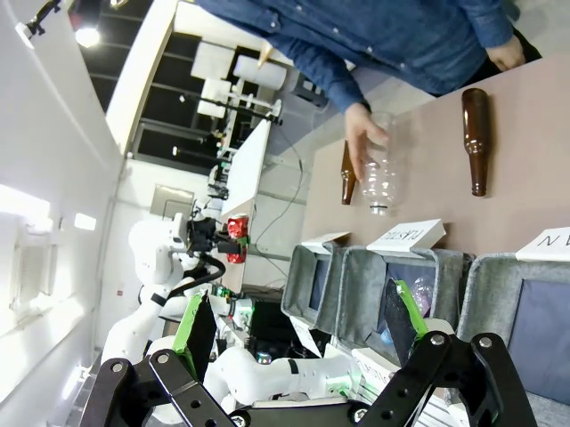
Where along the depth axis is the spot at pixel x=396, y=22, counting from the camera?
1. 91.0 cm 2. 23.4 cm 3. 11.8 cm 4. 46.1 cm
4
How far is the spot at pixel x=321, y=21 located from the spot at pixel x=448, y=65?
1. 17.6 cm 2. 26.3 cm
2
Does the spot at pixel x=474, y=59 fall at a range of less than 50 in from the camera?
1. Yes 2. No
1
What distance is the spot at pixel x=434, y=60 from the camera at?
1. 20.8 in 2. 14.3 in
1
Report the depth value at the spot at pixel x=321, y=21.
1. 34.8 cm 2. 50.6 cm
2
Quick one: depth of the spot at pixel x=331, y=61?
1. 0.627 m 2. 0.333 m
1
